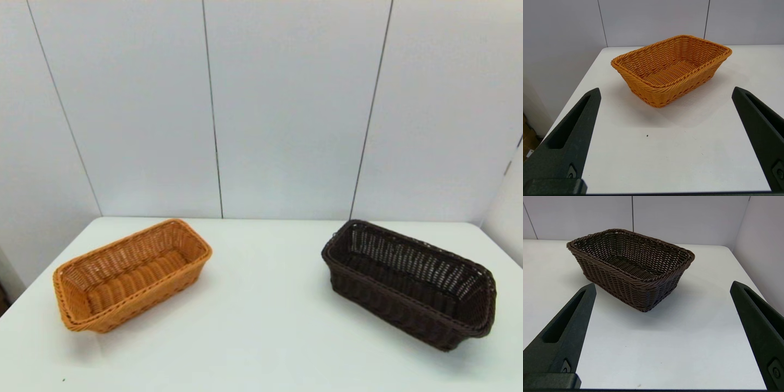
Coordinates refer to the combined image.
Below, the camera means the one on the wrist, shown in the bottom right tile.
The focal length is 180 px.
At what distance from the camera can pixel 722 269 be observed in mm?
550

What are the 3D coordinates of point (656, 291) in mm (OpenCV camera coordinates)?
(6, -6, 351)

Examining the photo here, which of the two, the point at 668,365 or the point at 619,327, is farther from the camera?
the point at 619,327

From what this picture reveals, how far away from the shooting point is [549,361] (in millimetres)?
65

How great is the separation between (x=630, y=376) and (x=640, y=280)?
16.3cm

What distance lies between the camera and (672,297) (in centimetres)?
43.9

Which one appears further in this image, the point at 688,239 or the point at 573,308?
the point at 688,239

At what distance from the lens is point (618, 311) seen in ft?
1.29

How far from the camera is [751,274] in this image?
0.58 metres

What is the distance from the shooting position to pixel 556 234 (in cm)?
70.0

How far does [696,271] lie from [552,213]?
0.57m

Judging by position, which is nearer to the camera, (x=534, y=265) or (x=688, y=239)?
(x=534, y=265)

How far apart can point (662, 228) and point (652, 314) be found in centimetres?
40.8

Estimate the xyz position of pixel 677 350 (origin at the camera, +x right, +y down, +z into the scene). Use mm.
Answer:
(43, 103, 320)

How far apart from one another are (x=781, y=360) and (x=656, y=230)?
2.170ft

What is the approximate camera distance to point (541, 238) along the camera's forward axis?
71.2cm

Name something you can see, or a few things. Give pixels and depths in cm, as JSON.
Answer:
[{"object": "dark brown basket", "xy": [631, 268], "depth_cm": 52.4}]

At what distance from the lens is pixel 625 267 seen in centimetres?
52.3
